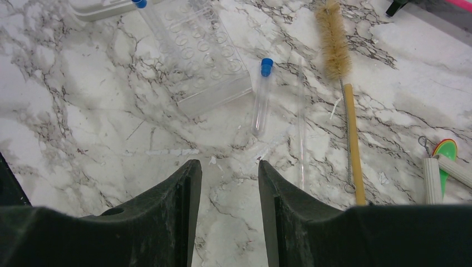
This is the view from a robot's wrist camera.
If paint floods the photo upward from the bottom, does the tube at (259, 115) stay clear of it longer than the white cylinder at (429, 162)?
yes
From the camera's view, can you rule out the white cylinder at (429, 162) being to the left of the tube?
yes
In a horizontally flipped copy of this photo, is the tube to the right or left of the white cylinder at (429, 162)?
right
